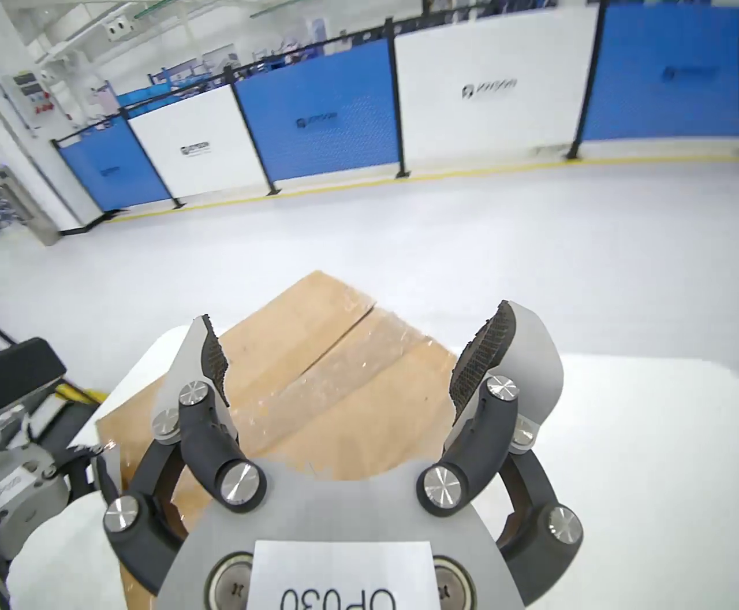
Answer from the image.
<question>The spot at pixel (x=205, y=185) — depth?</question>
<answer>~308.8 centimeters.</answer>
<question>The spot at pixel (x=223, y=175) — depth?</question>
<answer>~295.8 centimeters.</answer>
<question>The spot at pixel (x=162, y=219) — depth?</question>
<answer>~312.1 centimeters.</answer>
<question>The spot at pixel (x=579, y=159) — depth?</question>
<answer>~213.2 centimeters.</answer>
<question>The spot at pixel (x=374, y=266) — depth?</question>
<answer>~169.6 centimeters.</answer>
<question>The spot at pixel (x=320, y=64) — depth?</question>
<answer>~209.6 centimeters.</answer>
